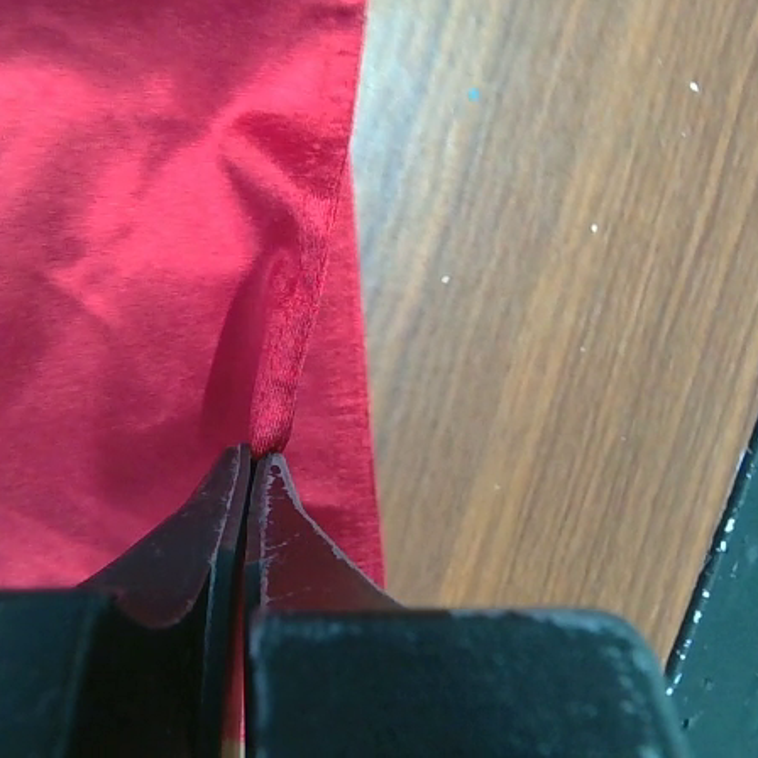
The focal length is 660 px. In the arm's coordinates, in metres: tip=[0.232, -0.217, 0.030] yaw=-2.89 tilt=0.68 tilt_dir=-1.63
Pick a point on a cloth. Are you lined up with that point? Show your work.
Cloth: at (44, 178)
Spot straight below the gripper: (238, 440)
Gap right in the image ≈ -0.042 m
Gap up in the image ≈ 0.062 m
Image right, in the arm's axes = (cos(yaw), sin(yaw)) = (cos(-2.89), sin(-2.89)) = (-0.969, -0.249)
Image up, in the arm's axes = (-sin(yaw), cos(yaw)) = (0.249, -0.969)
Move = gap right × image right + gap up × image up = -0.042 × (-0.969, -0.249) + 0.062 × (0.249, -0.969) = (0.056, -0.050) m
New position = tip + move = (0.232, -0.217) + (0.056, -0.050) = (0.288, -0.267) m
Length of the move = √(0.056² + (-0.050)²) = 0.075 m
Lined up (within 0.02 m)? 0.075 ≥ 0.02, so no
